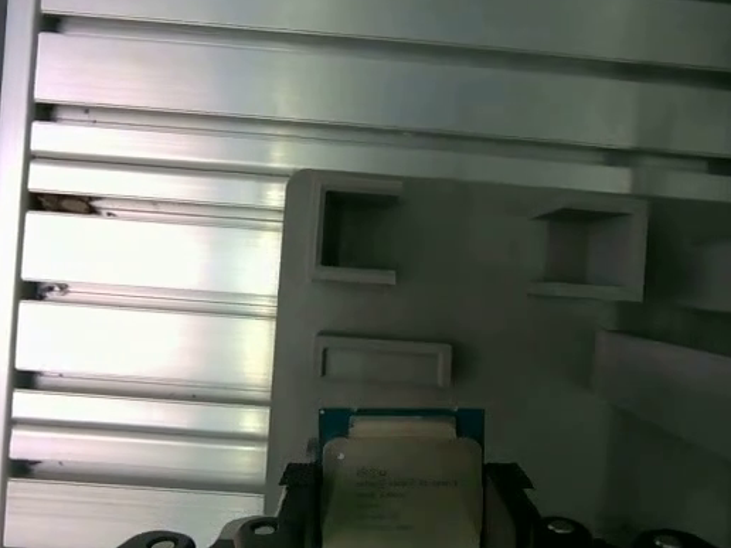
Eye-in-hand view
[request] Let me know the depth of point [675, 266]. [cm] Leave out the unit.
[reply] 24.8
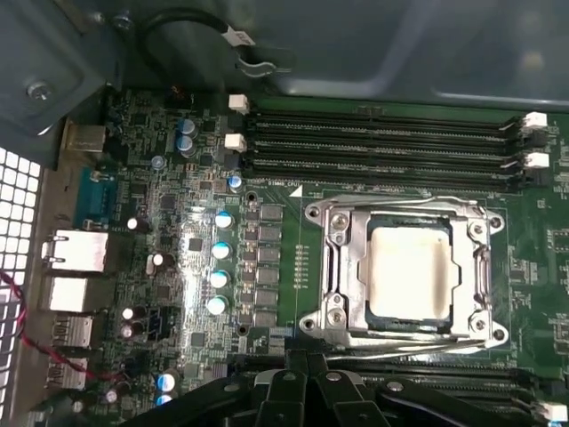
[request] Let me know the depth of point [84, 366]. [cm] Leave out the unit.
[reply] 15.6
